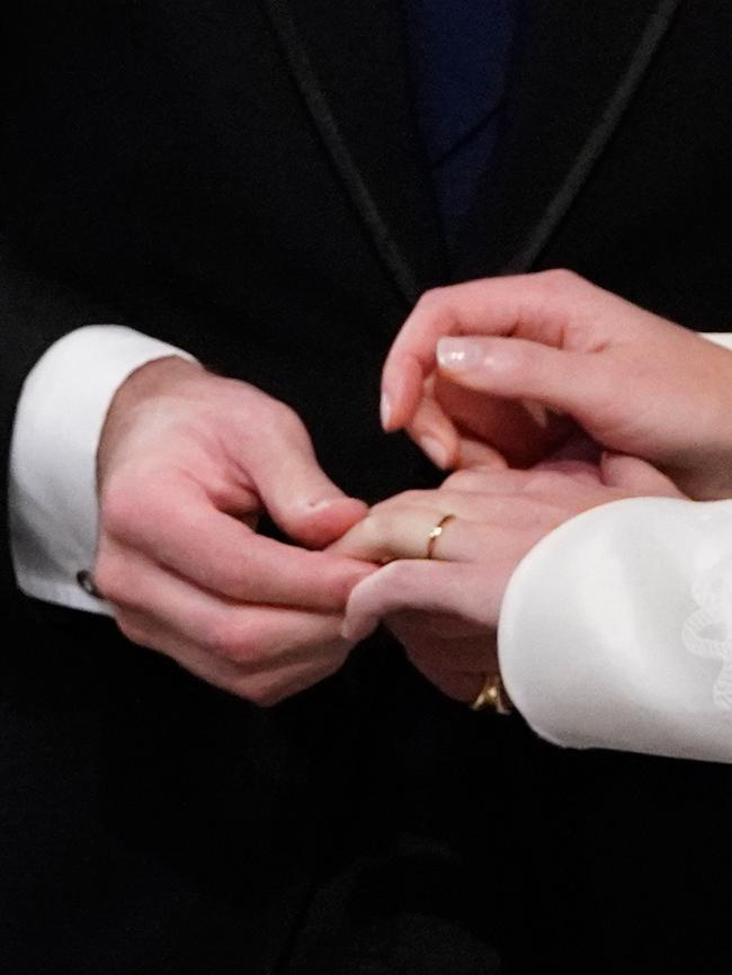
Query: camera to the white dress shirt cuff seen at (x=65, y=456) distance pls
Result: Around 597 millimetres
